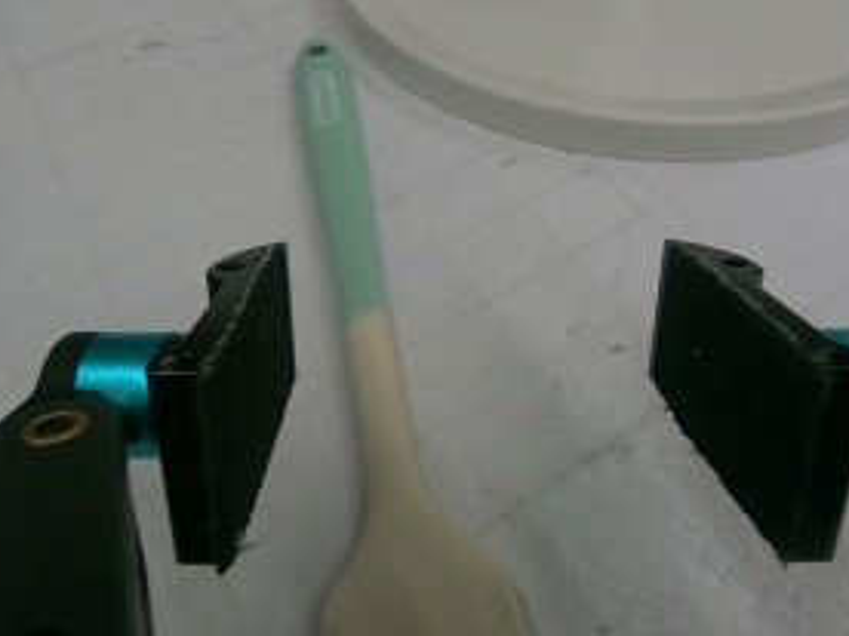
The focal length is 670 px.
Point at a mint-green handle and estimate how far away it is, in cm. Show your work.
Location: (327, 96)
Edge pixels: (317, 185), (368, 174)
Apparent size = sqrt((368 - 317)^2 + (185 - 174)^2) = 52 px
Physical size: about 1.3 cm
Distance from the camera = focal length * physical size / apparent size = 670 * 1.3 / 52 = 16.8 cm
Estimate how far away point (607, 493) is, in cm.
11.7
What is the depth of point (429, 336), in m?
0.141
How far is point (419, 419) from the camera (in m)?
0.129
